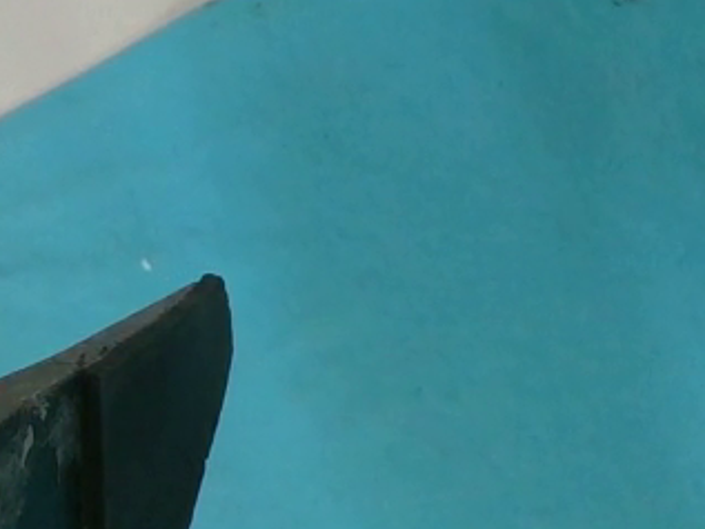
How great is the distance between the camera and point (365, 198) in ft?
0.921

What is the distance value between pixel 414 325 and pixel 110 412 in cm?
17.5

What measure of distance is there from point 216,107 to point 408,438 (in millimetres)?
114

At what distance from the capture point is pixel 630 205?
0.246 meters

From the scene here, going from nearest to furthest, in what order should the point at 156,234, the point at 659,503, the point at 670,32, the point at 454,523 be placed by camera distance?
the point at 670,32 → the point at 659,503 → the point at 454,523 → the point at 156,234

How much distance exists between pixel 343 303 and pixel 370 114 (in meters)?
0.057

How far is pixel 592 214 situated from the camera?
0.825 ft

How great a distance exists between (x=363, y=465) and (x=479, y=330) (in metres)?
0.059

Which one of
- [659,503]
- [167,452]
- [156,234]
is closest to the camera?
[167,452]

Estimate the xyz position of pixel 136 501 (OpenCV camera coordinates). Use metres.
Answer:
(-0.024, 0.027, 0.123)

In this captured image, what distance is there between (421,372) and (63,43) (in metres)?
0.152

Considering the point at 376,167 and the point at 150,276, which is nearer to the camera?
the point at 376,167

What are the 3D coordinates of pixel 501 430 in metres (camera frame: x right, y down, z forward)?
(0.043, 0.047, 0.278)

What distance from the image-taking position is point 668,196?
24.1cm

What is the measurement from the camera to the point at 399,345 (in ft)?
0.940

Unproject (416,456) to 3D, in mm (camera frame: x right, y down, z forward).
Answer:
(20, 56, 293)

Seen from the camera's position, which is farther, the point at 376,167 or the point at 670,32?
the point at 376,167

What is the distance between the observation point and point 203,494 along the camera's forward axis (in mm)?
331

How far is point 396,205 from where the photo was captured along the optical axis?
27.7 centimetres

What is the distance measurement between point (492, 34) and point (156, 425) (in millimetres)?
161

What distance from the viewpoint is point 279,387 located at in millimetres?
309

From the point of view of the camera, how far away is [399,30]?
264 millimetres

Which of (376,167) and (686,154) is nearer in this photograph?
(686,154)
